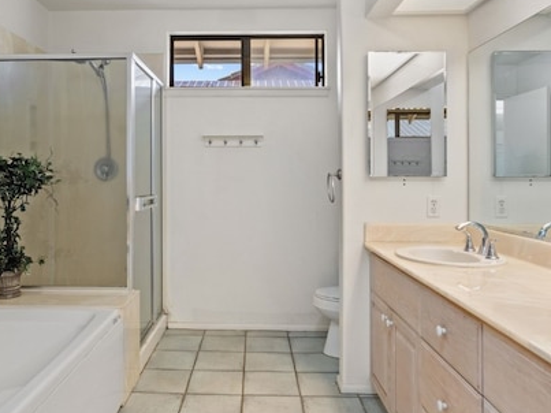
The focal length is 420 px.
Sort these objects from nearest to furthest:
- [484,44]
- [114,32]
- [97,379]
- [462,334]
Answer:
[462,334], [97,379], [484,44], [114,32]

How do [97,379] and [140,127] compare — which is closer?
[97,379]

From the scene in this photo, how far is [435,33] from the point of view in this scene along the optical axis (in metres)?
2.35

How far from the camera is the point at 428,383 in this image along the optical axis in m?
1.60

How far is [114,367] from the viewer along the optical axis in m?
2.00

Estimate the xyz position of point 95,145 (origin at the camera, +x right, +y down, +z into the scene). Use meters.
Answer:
(-1.13, -0.38, 2.55)

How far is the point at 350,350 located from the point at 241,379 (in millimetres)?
668

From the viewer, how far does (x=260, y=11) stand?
10.6ft

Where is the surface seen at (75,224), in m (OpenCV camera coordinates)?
(-1.26, 0.11, 2.58)

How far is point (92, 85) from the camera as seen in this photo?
251 cm

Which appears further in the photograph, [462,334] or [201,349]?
[201,349]

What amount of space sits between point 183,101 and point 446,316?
2.48 metres

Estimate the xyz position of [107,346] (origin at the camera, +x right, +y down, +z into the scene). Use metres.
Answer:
(-0.77, 0.64, 1.92)

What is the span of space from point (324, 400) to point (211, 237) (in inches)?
58.1

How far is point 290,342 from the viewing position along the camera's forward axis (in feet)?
10.3

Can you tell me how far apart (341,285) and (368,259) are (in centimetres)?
21

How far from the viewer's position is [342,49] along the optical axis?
2.32m

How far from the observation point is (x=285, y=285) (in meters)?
3.37

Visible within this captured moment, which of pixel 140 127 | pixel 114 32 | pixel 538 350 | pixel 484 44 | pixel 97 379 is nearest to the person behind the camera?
pixel 538 350

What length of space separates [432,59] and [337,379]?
190cm

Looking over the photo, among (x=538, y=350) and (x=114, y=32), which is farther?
(x=114, y=32)

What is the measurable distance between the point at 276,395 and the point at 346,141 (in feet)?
4.74

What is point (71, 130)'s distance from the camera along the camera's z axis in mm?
2522
